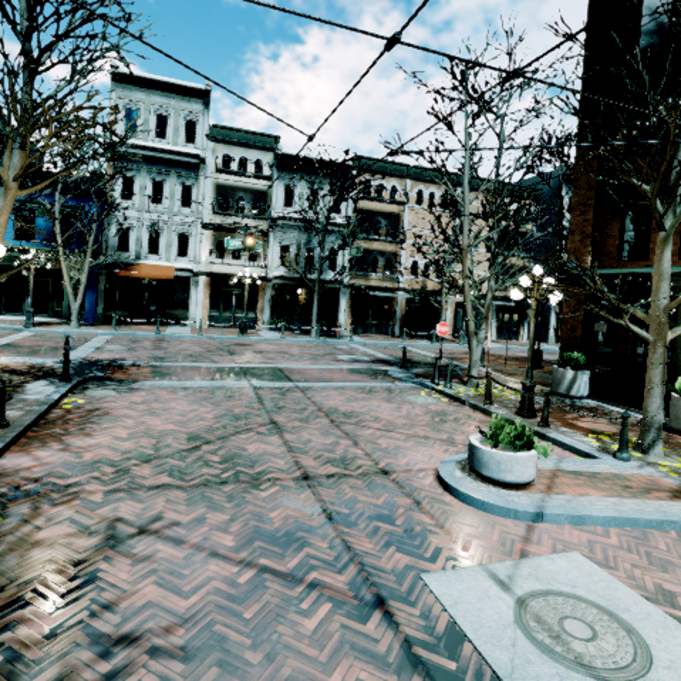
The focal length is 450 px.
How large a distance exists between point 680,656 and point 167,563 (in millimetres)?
4648

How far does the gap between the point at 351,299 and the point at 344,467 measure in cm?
2361

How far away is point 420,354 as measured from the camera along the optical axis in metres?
23.2

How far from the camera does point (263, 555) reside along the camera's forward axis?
5032 mm

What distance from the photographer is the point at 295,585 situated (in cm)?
458

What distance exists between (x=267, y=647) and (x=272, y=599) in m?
0.56

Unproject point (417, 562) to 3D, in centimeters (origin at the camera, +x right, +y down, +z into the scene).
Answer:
(83, 236, 509)

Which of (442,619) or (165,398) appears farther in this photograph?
(165,398)

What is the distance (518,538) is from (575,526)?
0.98m

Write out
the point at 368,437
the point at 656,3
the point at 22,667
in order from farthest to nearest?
the point at 656,3, the point at 368,437, the point at 22,667

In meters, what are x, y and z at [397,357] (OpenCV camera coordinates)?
(2.67, 0.72, 21.43)

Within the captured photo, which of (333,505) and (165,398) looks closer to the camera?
(333,505)

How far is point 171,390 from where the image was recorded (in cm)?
1198

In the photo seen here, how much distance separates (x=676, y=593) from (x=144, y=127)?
29.3m

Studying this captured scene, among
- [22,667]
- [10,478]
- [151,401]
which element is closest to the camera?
[22,667]

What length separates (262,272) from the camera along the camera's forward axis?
2834 centimetres

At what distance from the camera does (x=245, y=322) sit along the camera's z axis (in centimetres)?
2427

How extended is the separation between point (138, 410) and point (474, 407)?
8211mm

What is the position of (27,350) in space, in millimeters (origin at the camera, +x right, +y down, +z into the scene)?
(-10983, 278, 16258)

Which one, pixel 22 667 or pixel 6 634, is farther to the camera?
pixel 6 634

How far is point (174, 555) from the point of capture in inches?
194

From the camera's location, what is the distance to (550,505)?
634cm

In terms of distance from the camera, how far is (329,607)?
14.1 feet
